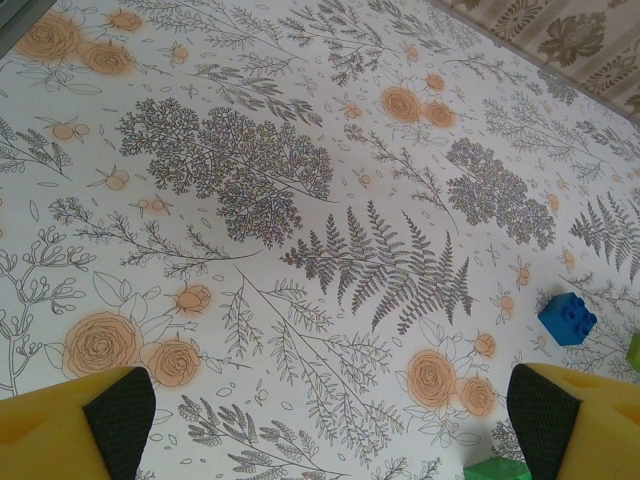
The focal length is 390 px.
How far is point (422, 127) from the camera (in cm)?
35.9
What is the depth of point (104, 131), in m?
0.26
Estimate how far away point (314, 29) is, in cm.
35.6
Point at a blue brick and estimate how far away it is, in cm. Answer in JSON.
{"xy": [567, 317], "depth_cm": 31.5}
